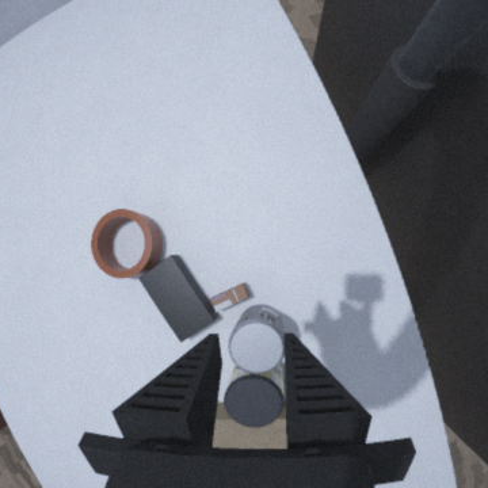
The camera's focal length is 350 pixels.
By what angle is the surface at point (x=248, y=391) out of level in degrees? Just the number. 0
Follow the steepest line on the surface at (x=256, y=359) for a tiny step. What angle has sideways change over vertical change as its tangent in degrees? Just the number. 90
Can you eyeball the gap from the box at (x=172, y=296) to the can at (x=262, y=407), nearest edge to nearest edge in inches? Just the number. 2.7
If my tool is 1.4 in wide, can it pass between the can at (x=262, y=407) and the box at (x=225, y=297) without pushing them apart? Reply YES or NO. YES
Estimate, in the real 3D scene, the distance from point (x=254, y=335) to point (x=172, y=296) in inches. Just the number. 5.8
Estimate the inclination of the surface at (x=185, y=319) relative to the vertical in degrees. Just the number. 90
